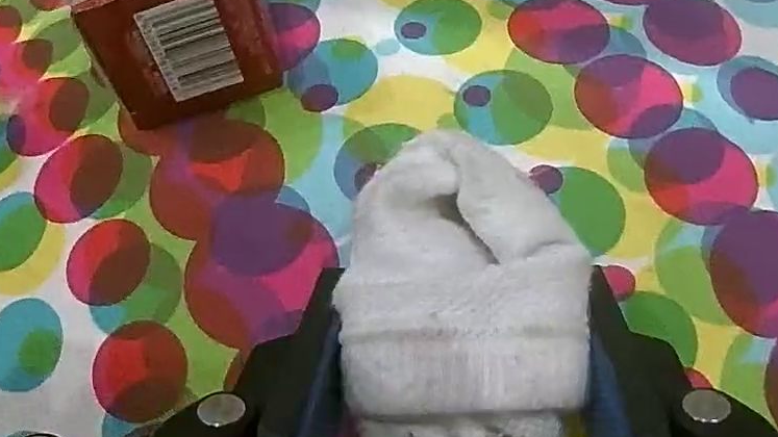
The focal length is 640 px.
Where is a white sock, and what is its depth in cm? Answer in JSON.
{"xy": [462, 289], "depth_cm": 9.4}
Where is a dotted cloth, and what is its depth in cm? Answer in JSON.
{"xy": [729, 82], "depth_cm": 16.2}
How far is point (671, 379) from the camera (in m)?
0.084
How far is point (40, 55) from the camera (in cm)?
17.6
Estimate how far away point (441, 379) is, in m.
0.086
